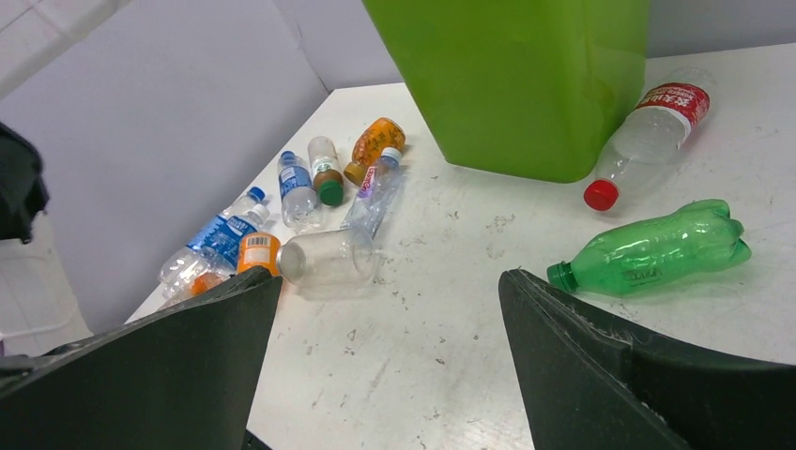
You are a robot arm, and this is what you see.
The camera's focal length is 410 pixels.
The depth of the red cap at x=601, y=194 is 426 millimetres.
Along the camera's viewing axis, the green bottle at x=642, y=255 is 352 millimetres out.
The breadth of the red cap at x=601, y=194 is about 32 millimetres.
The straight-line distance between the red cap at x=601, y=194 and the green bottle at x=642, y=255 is 94 millimetres.
